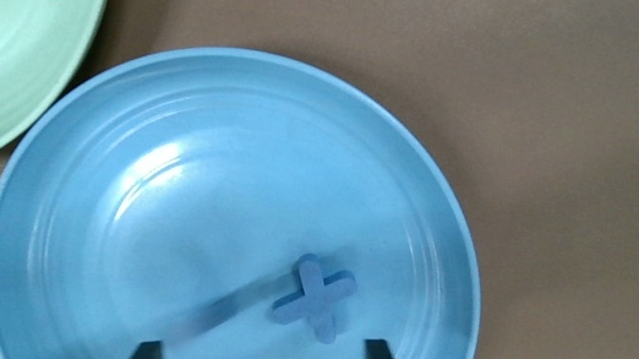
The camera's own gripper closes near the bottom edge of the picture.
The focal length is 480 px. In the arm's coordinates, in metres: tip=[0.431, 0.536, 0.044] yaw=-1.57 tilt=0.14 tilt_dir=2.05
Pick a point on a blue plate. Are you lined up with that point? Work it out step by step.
Blue plate: pixel (176, 183)
Going straight down, the gripper lands at: (277, 316)
Error right in the image ≈ -0.042 m
Error up in the image ≈ 0.053 m
Image right, in the arm's axes = (cos(yaw), sin(yaw)) = (cos(-1.57), sin(-1.57)) = (0.001, -1.000)
Image up, in the arm's axes = (-sin(yaw), cos(yaw)) = (1.000, 0.001)
Move = error right × image right + error up × image up = -0.042 × (0.001, -1.000) + 0.053 × (1.000, 0.001) = (0.053, 0.042) m
Goal = tip + move = (0.431, 0.536) + (0.053, 0.042) = (0.484, 0.578) m
Length of the move = √(0.053² + 0.042²) = 0.068 m
Lined up (within 0.02 m)? 0.068 ≥ 0.02, so no
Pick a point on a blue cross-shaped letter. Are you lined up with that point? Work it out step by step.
Blue cross-shaped letter: pixel (310, 304)
Going straight down, the gripper lands at: (277, 316)
Error right in the image ≈ 0.014 m
Error up in the image ≈ 0.005 m
Image right, in the arm's axes = (cos(yaw), sin(yaw)) = (cos(-1.57), sin(-1.57)) = (0.001, -1.000)
Image up, in the arm's axes = (-sin(yaw), cos(yaw)) = (1.000, 0.001)
Move = error right × image right + error up × image up = 0.014 × (0.001, -1.000) + 0.005 × (1.000, 0.001) = (0.005, -0.014) m
Goal = tip + move = (0.431, 0.536) + (0.005, -0.014) = (0.436, 0.522) m
Length of the move = √(0.005² + (-0.014)²) = 0.015 m
Lined up (within 0.02 m)? 0.015 < 0.02, so yes
